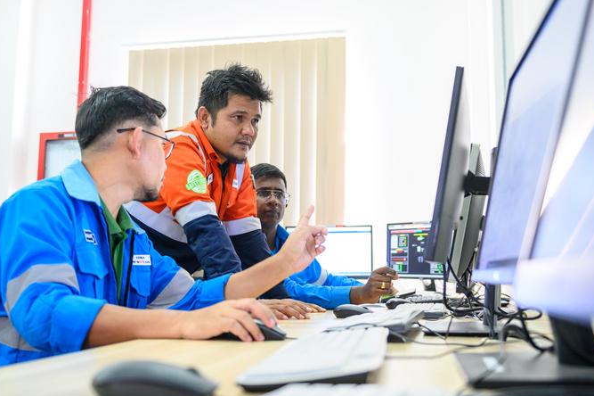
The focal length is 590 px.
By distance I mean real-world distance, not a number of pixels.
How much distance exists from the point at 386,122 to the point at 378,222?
724 millimetres

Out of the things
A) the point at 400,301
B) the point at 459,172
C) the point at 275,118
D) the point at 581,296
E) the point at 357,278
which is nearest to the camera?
the point at 581,296

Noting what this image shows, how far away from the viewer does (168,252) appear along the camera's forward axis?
209 centimetres

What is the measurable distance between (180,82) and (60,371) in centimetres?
406

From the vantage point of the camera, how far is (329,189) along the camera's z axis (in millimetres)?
4279

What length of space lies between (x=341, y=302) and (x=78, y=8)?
3.79 m

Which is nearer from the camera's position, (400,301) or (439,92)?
(400,301)

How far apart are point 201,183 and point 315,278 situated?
1158mm

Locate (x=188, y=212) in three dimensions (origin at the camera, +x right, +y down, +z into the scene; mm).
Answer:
(-338, 45, 1862)

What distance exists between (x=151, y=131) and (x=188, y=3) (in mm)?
3436

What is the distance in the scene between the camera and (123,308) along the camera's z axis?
3.68ft

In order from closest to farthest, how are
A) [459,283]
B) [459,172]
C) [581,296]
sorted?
[581,296] < [459,172] < [459,283]

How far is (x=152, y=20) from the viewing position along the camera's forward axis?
4.74 meters

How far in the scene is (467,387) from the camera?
0.61 meters

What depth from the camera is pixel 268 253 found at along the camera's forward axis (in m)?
2.25

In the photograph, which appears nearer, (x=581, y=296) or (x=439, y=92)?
(x=581, y=296)

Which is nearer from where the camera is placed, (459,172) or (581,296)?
(581,296)

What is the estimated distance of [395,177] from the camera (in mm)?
4212

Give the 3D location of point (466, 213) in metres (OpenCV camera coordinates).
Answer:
(0.41, 0.04, 1.43)

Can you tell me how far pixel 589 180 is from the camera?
2.39 feet

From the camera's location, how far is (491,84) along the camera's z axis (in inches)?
150

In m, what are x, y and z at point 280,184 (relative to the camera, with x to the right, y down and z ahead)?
(-0.08, -0.07, 2.96)

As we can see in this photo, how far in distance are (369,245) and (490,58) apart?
1486 mm
